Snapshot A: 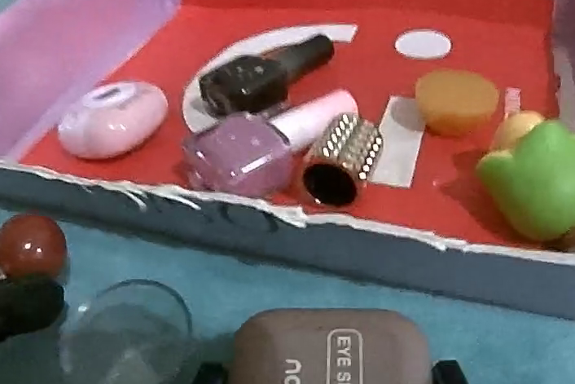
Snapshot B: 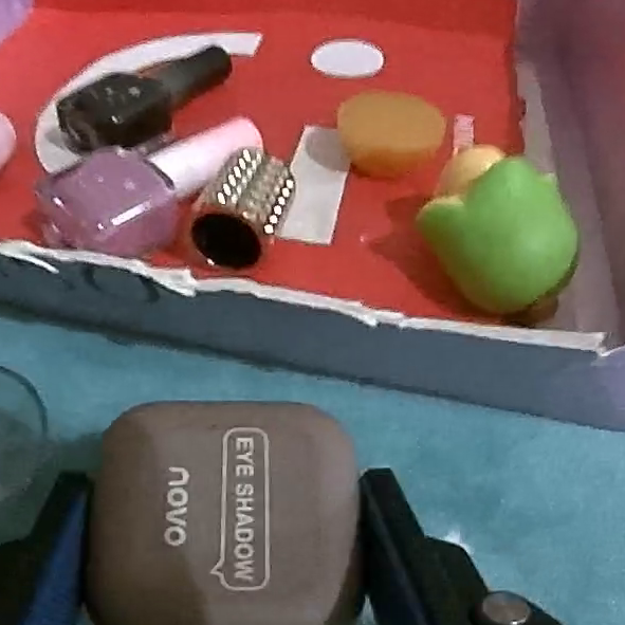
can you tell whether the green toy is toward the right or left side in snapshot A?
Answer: Right.
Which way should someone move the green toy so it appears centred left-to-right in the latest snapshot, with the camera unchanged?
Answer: Left.
